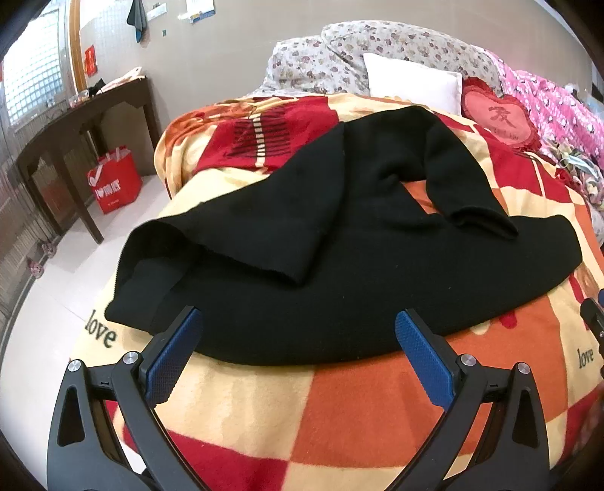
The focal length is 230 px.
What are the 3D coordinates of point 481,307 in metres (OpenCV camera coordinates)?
(0.147, 0.049, 0.140)

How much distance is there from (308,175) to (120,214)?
4.951ft

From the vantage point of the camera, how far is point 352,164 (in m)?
0.247

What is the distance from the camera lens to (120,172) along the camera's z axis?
1104 mm

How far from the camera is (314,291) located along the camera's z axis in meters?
0.162

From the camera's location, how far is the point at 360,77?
0.701m

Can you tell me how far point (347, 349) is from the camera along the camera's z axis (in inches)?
5.31

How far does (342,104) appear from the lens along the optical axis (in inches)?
15.39

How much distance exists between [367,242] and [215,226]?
5.04 inches

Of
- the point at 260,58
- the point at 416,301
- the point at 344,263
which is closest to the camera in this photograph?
the point at 416,301

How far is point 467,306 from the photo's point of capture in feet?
0.469

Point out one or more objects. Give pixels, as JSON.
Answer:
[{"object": "dark wooden table", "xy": [76, 128]}]

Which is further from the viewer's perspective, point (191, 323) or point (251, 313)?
point (251, 313)

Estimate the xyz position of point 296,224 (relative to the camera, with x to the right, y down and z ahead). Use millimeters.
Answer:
(-2, -18, 184)

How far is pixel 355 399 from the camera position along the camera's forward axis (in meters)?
0.119

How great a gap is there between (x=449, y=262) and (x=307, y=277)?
0.125 meters

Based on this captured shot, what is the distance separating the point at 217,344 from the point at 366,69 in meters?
0.973

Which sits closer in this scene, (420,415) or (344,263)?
(420,415)
